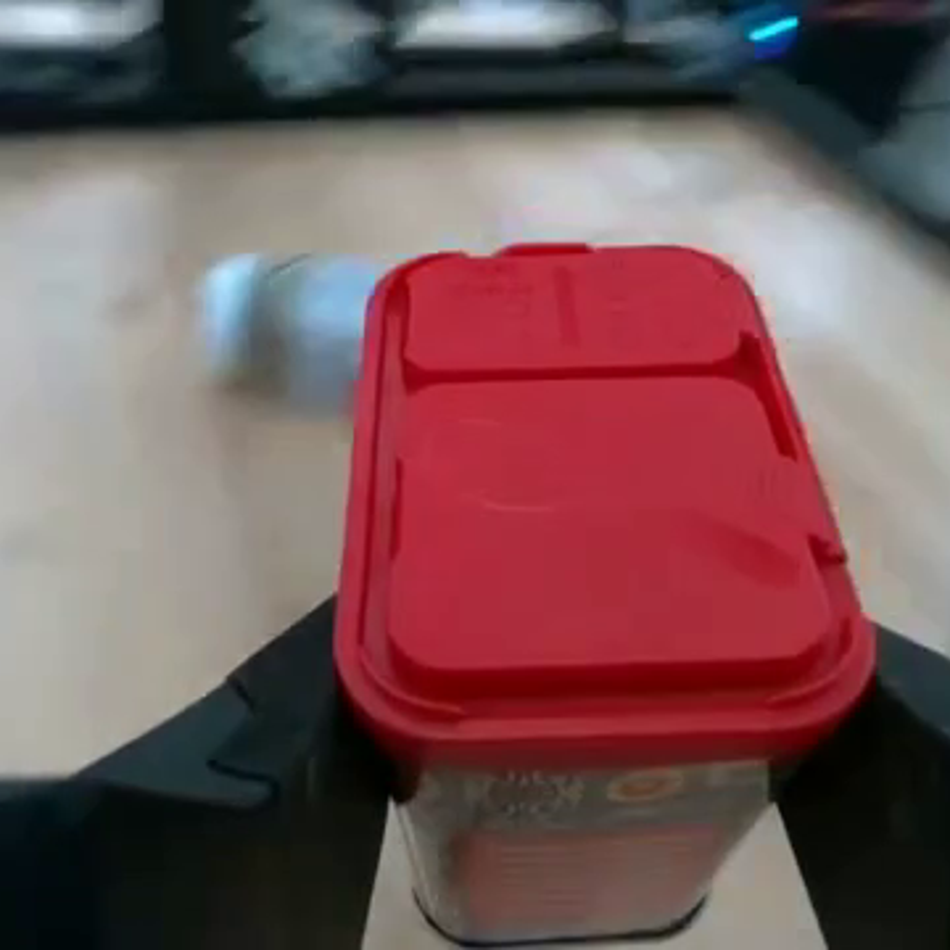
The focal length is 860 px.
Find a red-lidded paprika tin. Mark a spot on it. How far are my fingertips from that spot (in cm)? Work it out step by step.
Where the fingertips would meet: pixel (581, 613), depth ≈ 10.9 cm
Red-lidded paprika tin: pixel (587, 515), depth ≈ 7.7 cm
Forward = object depth - fingertip depth = 7.7 - 10.9 = -3.2 cm
Right of the fingertips ≈ -0.3 cm
Down from the fingertips ≈ -1.4 cm
Distance = sqrt(forward^2 + right^2 + down^2) = sqrt((-3.2)^2 + (-0.3)^2 + (-1.4)^2) = 3.5 cm
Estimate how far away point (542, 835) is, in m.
0.088
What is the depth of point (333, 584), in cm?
26.7
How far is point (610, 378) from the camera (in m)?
0.089
